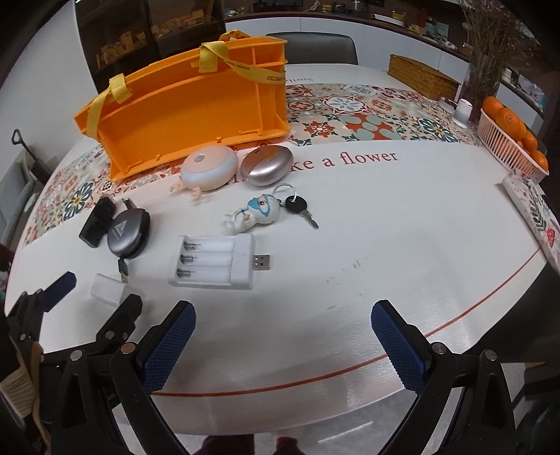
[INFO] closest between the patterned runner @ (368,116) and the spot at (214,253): The spot at (214,253).
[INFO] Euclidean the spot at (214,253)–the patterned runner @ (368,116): 14.1 in.
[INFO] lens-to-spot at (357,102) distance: 14.4 in.
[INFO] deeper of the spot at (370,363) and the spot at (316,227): The spot at (316,227).
